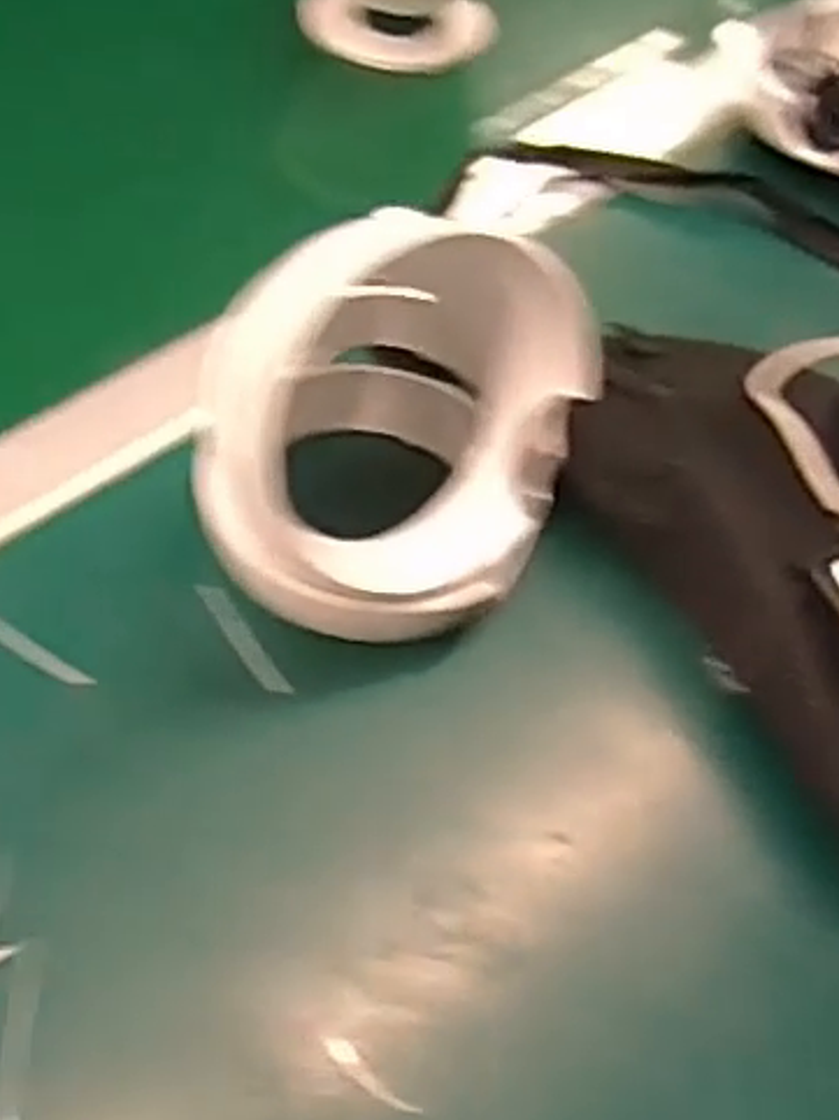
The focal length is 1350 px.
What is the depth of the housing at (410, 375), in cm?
45.1
